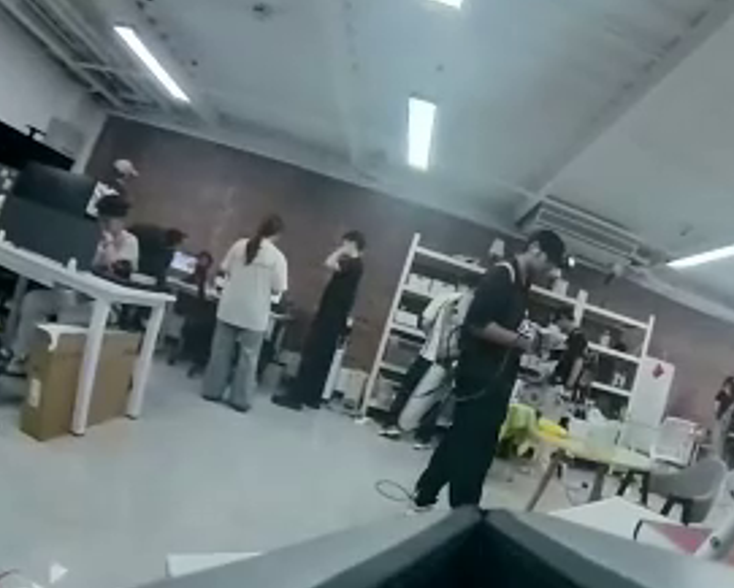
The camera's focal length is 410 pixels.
1. Estimate the true distance between point (242, 228) and point (215, 131).
A) 0.6 m B) 1.2 m C) 2.6 m
B)
2. Estimate the true distance between point (264, 448) and point (245, 329).
A) 1.0 m B) 0.6 m C) 0.4 m
A)
3. Estimate the true distance between point (236, 405) and point (245, 58).
A) 1.4 m B) 3.0 m C) 0.7 m
B)
4. distance from camera to point (242, 228)?
A) 1.9 m B) 3.0 m C) 1.2 m D) 4.7 m
D)
